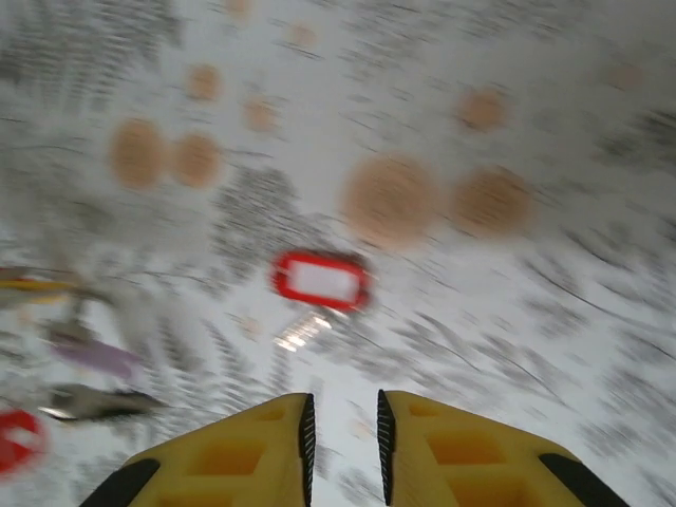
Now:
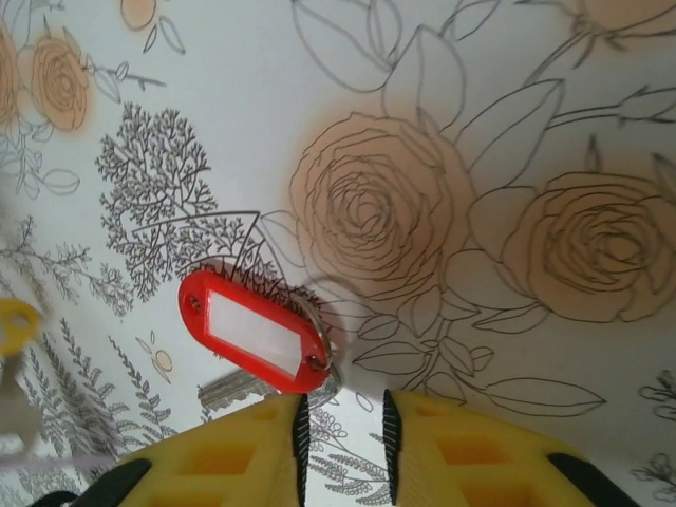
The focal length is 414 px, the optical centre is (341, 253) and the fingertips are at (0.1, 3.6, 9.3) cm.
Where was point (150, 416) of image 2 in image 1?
[236, 375]
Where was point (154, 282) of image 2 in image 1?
[249, 270]
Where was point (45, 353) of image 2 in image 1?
[138, 349]
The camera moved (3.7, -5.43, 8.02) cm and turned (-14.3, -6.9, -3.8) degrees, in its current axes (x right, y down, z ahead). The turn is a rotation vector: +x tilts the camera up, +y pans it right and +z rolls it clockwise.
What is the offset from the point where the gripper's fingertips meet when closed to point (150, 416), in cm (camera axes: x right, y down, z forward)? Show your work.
Match in image 1: (236, 375)
Lens distortion: small
Without the rotation = (236, 375) rotated by (14.3, 6.9, 3.8) degrees = (287, 262)
Parallax in y = 262 - 416 = -154 px
Pixels from centre = 262 - 253 = 9 px
Depth = (focal length * move down - pixels from centre * move ahead) / parallax = (414 * (-5.43) - 9 * 8.02) / (-154) = (-2248.02 - 72.18) / (-154) = -2320.2 / (-154) = 15.1 cm
Right of the camera = (x - centre x) * depth / focal length = (150 - 341) * 15.1 / 414 = -7.0 cm
Down from the camera = (y - centre y) * depth / focal length = (416 - 253) * 15.1 / 414 = 5.9 cm
Offset = (right, down, depth) - fingertips = (-7.0, 5.9, 15.1) - (0.1, 3.6, 9.3) = (-7.1, 2.3, 5.8) cm
Between the fingers? no
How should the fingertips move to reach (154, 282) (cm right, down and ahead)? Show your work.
Match in image 1: (249, 270)
Lens distortion: small
Without the rotation = (249, 270) rotated by (14.3, 6.9, 3.8) degrees = (301, 161)
Parallax in x = 301 - 154 = 147 px
Pixels from centre = 301 - 341 = -40 px
Depth = (focal length * move right - pixels from centre * move ahead) / parallax = (414 * 3.7 - (-40) * 8.02) / 147 = (1531.8 - (-320.8)) / 147 = 1852.6 / 147 = 12.6 cm
Right of the camera = (x - centre x) * depth / focal length = (154 - 341) * 12.6 / 414 = -5.7 cm
Down from the camera = (y - centre y) * depth / focal length = (282 - 253) * 12.6 / 414 = 0.9 cm
Offset = (right, down, depth) - fingertips = (-5.7, 0.9, 12.6) - (0.1, 3.6, 9.3) = (-5.8, -2.7, 3.3) cm
Between the fingers? no
